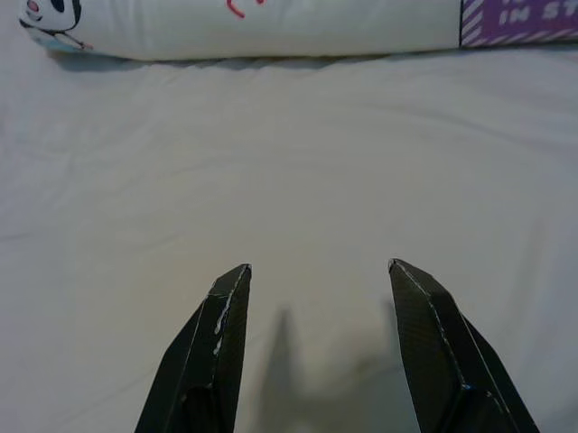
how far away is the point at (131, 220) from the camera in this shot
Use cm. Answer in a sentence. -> The depth of the point at (131, 220) is 22.0 centimeters.
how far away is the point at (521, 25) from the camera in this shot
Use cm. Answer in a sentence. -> The depth of the point at (521, 25) is 22.5 centimeters.
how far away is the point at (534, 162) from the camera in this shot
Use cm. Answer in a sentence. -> The depth of the point at (534, 162) is 18.0 centimeters.
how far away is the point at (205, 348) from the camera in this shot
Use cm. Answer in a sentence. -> The depth of the point at (205, 348) is 7.5 centimeters.
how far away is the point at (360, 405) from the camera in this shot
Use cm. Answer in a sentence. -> The depth of the point at (360, 405) is 13.3 centimeters.
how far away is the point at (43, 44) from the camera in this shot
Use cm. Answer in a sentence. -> The depth of the point at (43, 44) is 37.9 centimeters.
